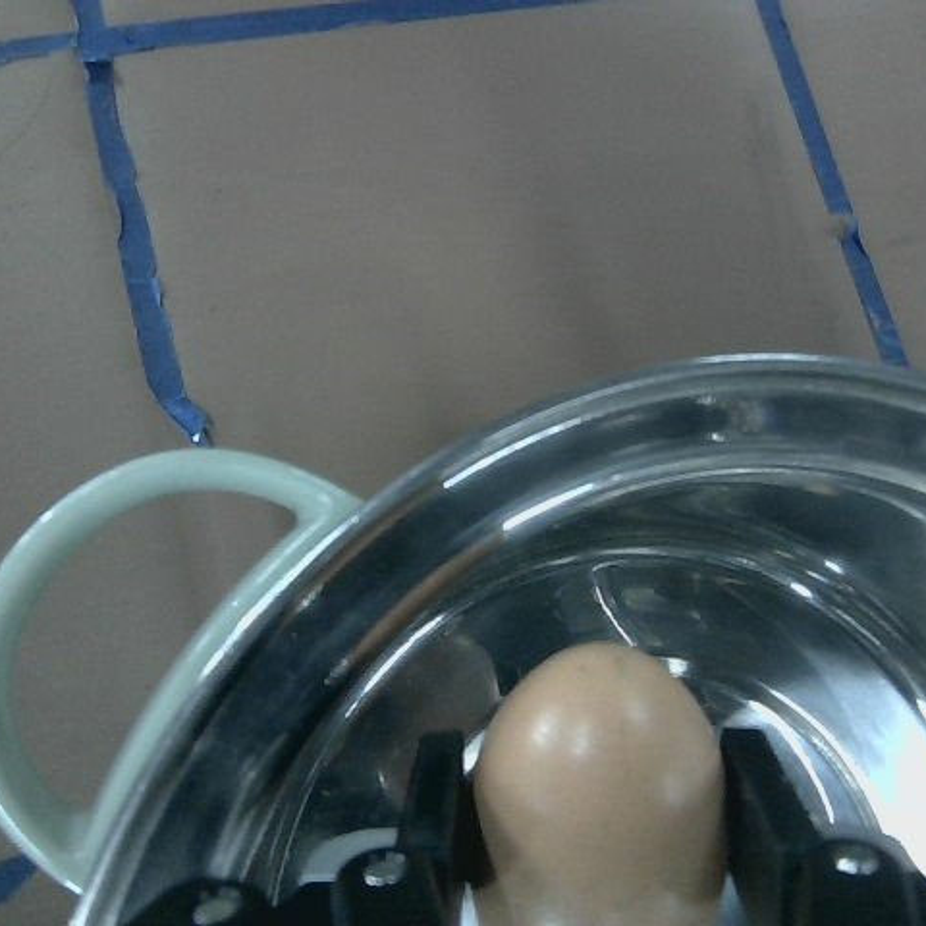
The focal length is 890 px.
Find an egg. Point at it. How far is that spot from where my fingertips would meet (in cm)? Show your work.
Where the fingertips would meet: at (589, 786), depth ≈ 16.0 cm
Egg: at (599, 780), depth ≈ 13.5 cm
Forward = object depth − fingertip depth = 13.5 − 16.0 = -2.5 cm
Right of the fingertips ≈ 0.0 cm
Down from the fingertips ≈ -1.0 cm
Distance = √(forward² + right² + down²) = √((-2.5)² + 0.0² + (-1.0)²) = 2.7 cm
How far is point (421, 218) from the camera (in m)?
0.30
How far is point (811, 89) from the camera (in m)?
0.34
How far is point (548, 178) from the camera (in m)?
0.31
